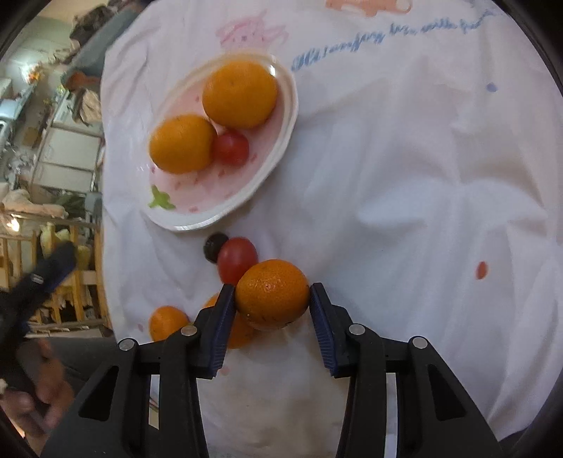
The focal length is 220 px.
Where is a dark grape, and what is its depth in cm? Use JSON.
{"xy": [214, 247], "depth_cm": 17.2}
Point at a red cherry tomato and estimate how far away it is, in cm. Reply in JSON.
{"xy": [236, 259], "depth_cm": 15.3}
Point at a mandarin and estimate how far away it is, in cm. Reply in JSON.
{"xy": [273, 294], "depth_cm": 10.5}
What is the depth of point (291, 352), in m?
0.133
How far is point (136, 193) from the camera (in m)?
0.247
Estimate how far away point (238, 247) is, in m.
0.156
